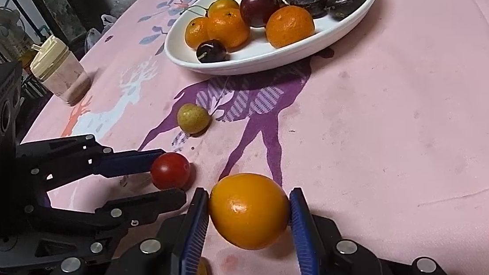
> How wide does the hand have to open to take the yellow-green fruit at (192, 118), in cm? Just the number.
2.7
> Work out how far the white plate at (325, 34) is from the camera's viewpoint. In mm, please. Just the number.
192
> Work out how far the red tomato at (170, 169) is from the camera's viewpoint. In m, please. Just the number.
0.185
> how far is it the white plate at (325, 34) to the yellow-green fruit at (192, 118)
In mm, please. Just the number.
124
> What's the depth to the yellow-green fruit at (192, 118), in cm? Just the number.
21.8
